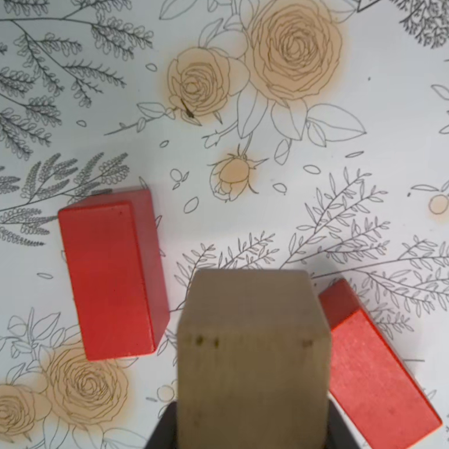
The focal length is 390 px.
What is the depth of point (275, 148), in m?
0.168
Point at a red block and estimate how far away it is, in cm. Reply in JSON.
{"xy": [375, 391], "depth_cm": 15.5}
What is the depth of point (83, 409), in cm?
19.0
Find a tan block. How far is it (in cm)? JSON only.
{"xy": [270, 432], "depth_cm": 7.3}
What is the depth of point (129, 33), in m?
0.162
